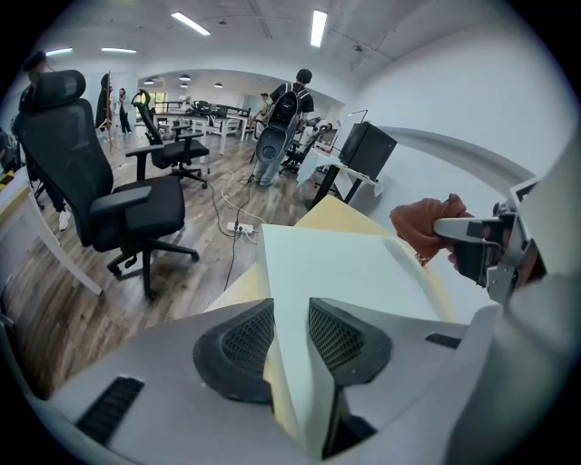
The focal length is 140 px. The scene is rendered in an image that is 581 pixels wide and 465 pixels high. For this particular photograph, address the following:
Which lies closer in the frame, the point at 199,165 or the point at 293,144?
the point at 199,165

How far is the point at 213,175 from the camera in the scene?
67.26 inches

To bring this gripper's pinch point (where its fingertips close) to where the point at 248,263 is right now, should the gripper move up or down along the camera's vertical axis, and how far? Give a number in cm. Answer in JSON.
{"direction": "down", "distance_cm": 19.5}

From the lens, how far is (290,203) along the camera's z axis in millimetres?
1837

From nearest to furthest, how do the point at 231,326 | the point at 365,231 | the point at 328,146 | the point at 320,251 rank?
1. the point at 231,326
2. the point at 320,251
3. the point at 365,231
4. the point at 328,146

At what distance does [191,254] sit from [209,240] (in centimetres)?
22.8

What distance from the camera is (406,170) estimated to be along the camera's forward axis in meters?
1.165

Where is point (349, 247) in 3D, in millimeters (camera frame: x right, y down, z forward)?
(82, 22, 182)

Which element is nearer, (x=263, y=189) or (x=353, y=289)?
(x=353, y=289)

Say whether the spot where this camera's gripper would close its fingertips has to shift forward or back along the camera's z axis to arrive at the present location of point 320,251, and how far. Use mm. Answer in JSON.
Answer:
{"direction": "forward", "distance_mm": 48}

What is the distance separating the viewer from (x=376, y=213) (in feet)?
5.002

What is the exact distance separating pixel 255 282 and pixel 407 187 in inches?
65.03

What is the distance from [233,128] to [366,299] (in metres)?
6.292

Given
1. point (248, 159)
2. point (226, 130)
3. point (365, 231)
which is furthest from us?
point (248, 159)

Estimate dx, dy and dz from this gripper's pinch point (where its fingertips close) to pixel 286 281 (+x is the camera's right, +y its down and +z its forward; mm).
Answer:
(-13, -4, 20)

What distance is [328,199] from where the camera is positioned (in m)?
0.489

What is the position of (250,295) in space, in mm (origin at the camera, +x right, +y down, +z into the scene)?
(-51, 79, 156)

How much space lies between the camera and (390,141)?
1008mm

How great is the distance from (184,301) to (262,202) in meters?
1.281

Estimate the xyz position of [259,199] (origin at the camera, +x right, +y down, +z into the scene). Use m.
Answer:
(-0.400, -0.399, 1.650)

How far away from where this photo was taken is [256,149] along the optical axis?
1.468m

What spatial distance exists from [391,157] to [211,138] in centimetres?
421.3

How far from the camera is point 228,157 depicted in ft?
7.710

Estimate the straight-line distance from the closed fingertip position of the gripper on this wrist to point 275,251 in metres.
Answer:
0.056

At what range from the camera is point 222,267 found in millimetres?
910

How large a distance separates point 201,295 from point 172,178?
783 millimetres
